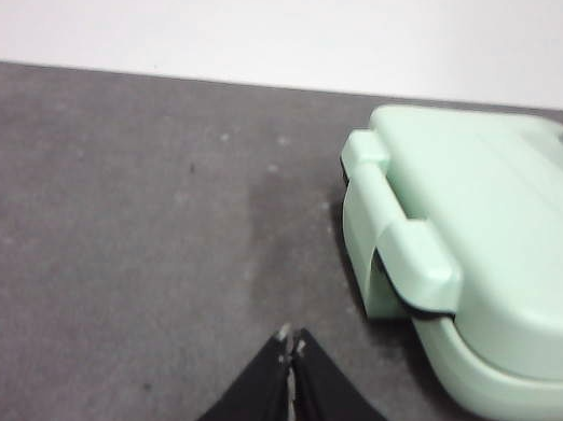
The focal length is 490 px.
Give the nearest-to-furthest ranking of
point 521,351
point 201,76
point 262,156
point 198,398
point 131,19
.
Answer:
point 521,351 < point 198,398 < point 262,156 < point 131,19 < point 201,76

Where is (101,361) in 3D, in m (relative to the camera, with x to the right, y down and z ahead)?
(-0.094, 0.079, 0.256)

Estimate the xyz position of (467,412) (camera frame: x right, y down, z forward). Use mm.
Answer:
(97, 106, 251)

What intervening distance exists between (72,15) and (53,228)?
39.4cm

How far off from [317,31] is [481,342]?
554mm

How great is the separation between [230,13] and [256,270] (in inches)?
17.13

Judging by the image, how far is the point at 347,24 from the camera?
0.671 meters

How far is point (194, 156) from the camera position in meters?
0.477

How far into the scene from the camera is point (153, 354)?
264 millimetres

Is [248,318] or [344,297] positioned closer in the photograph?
[248,318]

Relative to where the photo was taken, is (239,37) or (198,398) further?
(239,37)

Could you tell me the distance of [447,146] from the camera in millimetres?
332

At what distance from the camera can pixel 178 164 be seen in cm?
45.9

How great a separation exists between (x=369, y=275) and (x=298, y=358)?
18.6 centimetres

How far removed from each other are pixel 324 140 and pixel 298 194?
13.3 centimetres

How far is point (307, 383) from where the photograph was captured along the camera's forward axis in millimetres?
90

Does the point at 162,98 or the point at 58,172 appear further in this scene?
the point at 162,98

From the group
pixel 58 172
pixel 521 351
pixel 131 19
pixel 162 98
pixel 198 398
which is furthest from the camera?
pixel 131 19

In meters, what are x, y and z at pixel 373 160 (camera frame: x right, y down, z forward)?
(0.062, -0.033, 0.328)

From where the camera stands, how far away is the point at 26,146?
0.456 meters

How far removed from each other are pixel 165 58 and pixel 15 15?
0.604 feet

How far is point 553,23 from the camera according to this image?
695mm

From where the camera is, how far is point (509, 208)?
0.262 meters
